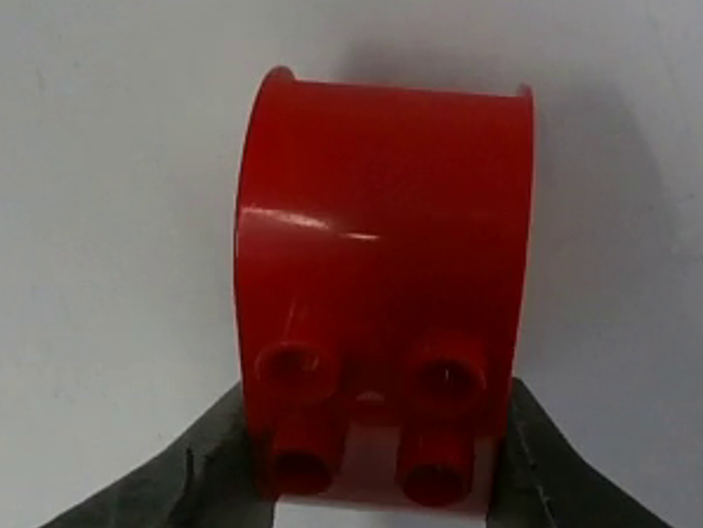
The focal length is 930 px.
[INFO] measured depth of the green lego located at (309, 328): Not in frame.
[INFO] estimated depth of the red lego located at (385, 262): 0.10 m.
